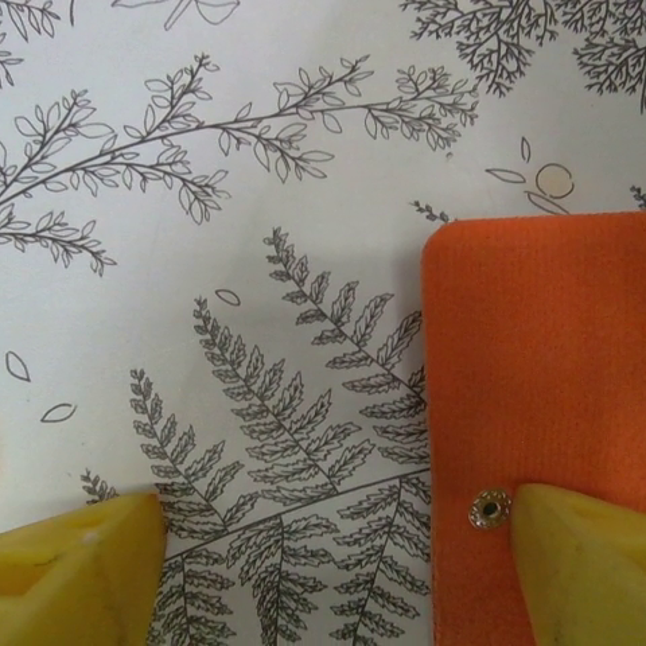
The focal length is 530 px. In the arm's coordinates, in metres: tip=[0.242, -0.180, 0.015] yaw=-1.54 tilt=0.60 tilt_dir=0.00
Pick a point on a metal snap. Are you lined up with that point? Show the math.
Metal snap: pixel (490, 509)
Spot straight below the gripper: (337, 512)
Error right in the image ≈ 0.027 m
Error up in the image ≈ 0.001 m
Image right, in the arm's axes = (cos(yaw), sin(yaw)) = (cos(-1.54), sin(-1.54)) = (0.031, -1.000)
Image up, in the arm's axes = (-sin(yaw), cos(yaw)) = (1.000, 0.031)
Move = error right · image right + error up · image up = 0.027 · (0.031, -1.000) + 0.001 · (1.000, 0.031) = (0.002, -0.027) m
Goal = tip + move = (0.242, -0.180) + (0.002, -0.027) = (0.244, -0.207) m
Length of the move = √(0.002² + (-0.027)²) = 0.027 m
Lined up (within 0.02 m)? 0.027 ≥ 0.02, so no
